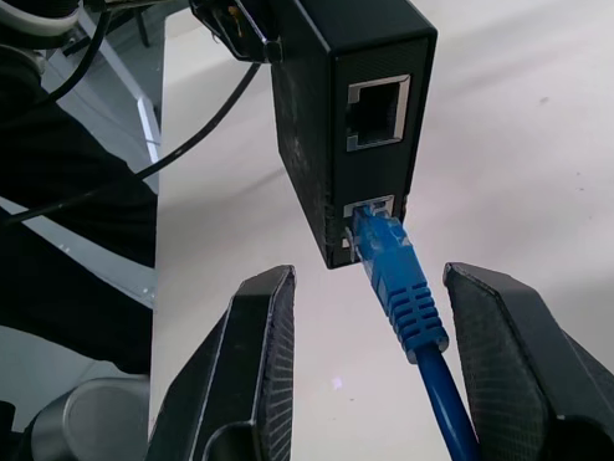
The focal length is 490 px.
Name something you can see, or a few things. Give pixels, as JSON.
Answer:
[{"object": "blue Ethernet cable", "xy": [418, 332]}]

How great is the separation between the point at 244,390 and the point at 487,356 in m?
0.04

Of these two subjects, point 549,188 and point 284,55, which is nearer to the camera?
point 284,55

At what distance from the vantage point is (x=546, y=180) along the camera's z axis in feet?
0.77

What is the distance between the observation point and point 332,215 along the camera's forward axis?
0.349 ft

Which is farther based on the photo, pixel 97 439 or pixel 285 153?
pixel 97 439

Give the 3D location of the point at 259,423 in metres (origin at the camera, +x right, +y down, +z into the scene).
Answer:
(-0.006, 0.023, 0.058)

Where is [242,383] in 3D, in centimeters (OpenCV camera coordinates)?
(-0.8, 2.0, 6.3)

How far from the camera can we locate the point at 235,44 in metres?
0.12

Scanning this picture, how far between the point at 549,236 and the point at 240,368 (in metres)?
0.19

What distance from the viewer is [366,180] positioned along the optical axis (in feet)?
0.34

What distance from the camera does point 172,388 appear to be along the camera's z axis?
0.215 ft

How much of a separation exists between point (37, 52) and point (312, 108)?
8.22 inches

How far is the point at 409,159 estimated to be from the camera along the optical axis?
0.350ft

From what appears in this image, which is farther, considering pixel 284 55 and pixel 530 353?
pixel 284 55

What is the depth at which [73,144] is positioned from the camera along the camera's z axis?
83.6 cm

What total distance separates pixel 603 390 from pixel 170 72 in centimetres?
45.6

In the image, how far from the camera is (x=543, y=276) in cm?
20.3
